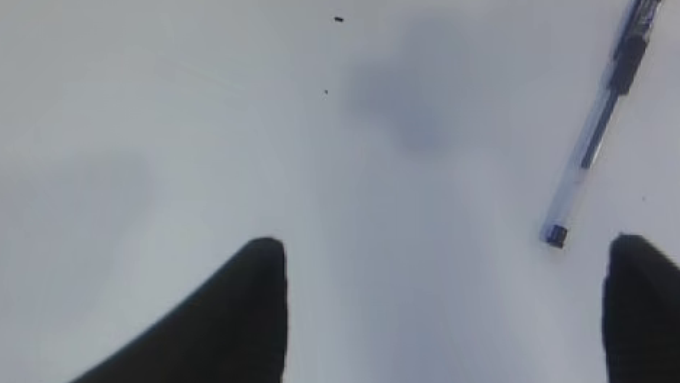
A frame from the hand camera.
Prompt: Relative to my fingertips, how far to the side is the pen at (634, 39)? Roughly is fine.
Response: right: 10 cm

Prompt: If the hand keeps moving straight where it points, how far until the fingertips are level with the pen at (634, 39)? Roughly is fine.
Response: 24 cm

